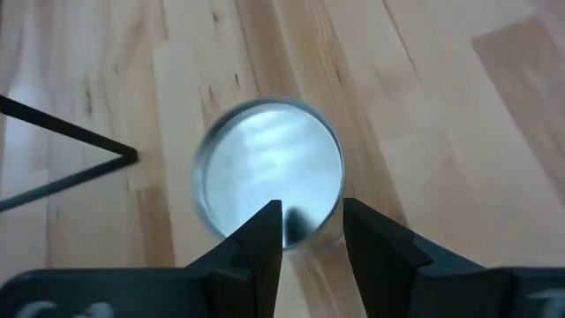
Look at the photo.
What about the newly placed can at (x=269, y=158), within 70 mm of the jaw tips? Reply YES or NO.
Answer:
YES
